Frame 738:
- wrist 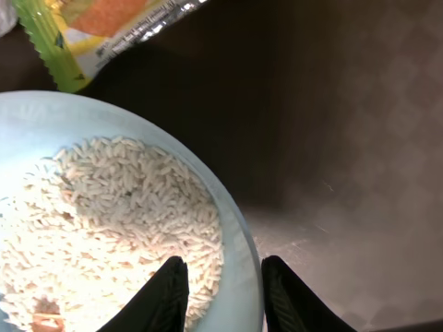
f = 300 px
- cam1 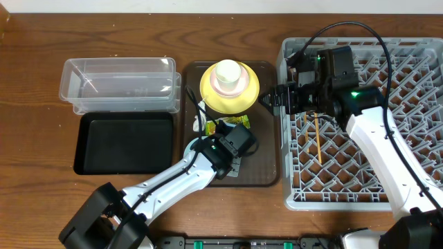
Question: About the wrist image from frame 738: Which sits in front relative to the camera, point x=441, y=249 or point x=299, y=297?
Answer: point x=299, y=297

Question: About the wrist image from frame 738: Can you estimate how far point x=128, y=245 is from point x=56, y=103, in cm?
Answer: 6 cm

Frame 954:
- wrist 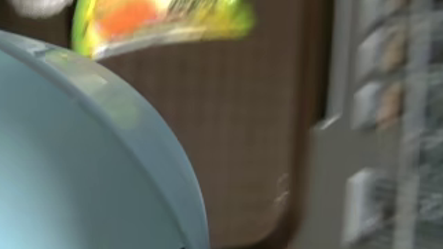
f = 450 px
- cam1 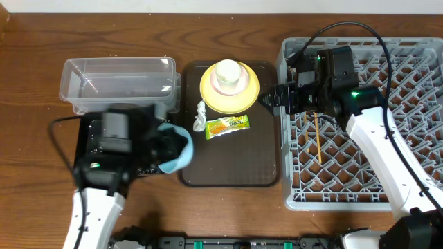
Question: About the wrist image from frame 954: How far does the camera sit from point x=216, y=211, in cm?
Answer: 35 cm

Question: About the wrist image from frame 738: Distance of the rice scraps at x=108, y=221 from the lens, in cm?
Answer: 11 cm

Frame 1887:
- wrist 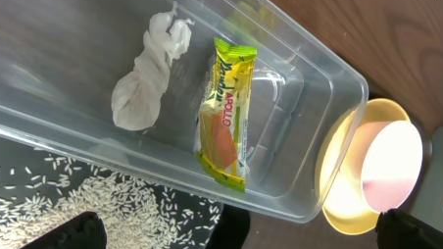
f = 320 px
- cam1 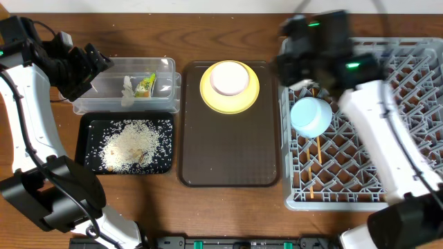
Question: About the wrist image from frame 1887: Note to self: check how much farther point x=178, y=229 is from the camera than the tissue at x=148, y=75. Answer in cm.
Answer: 7 cm

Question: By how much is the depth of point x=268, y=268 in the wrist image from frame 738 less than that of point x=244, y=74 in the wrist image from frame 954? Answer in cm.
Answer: 27 cm

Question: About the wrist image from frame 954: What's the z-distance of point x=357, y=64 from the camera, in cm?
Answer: 37 cm

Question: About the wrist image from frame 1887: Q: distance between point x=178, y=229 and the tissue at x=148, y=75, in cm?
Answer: 16 cm

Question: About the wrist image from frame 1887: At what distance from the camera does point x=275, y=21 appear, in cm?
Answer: 24 cm

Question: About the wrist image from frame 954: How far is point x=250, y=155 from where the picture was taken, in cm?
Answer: 37 cm

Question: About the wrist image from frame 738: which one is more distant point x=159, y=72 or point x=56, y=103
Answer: point x=159, y=72

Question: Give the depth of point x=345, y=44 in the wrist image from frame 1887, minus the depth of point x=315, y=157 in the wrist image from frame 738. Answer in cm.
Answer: 26 cm

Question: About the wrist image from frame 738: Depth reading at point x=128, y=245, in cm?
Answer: 11 cm

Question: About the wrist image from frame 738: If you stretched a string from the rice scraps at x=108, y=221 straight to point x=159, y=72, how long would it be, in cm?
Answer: 6 cm

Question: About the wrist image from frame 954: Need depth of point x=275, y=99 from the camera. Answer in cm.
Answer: 38 cm

